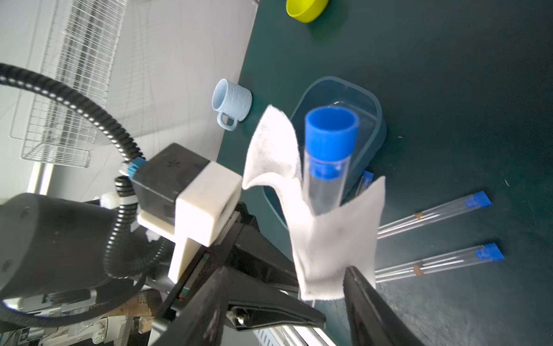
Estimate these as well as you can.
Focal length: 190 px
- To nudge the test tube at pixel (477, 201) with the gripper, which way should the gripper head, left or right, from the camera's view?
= right
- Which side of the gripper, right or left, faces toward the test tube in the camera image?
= right
